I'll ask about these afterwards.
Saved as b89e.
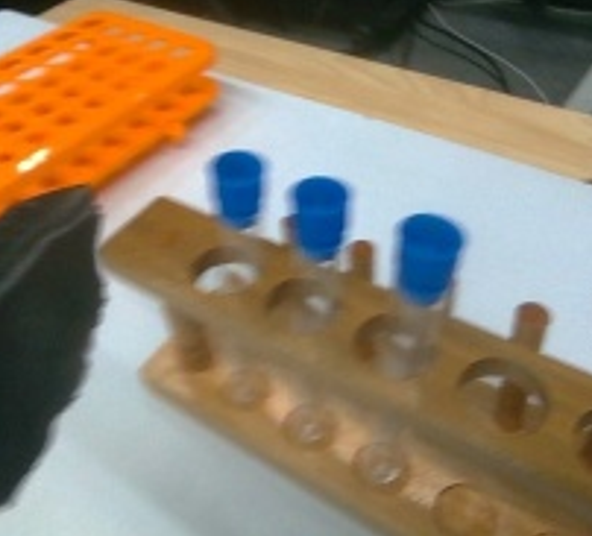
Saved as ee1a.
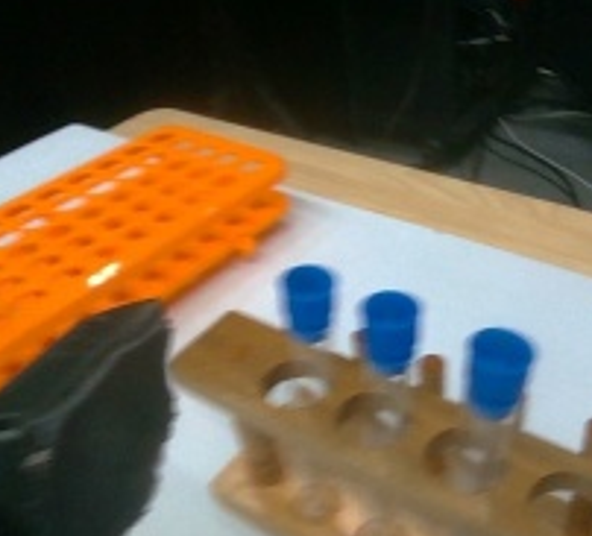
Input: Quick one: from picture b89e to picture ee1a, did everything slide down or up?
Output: down
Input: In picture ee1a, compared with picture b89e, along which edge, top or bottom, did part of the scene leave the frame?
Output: bottom
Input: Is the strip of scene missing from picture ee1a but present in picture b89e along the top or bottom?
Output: bottom
